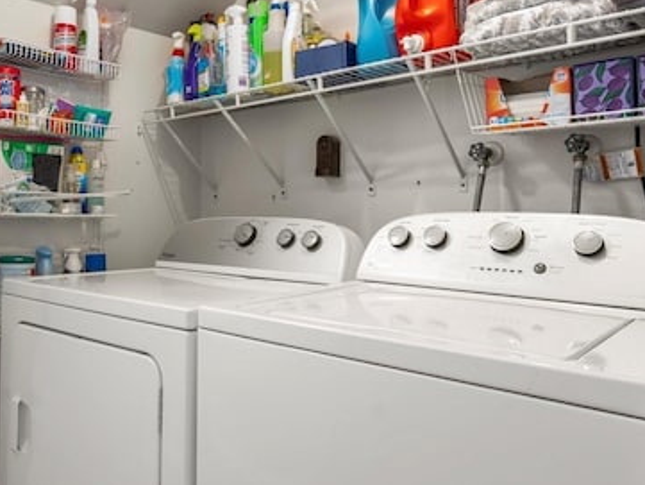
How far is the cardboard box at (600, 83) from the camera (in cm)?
154.3
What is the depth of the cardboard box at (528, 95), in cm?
170.6
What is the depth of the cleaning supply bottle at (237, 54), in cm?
215.4
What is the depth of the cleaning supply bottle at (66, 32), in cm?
219.1
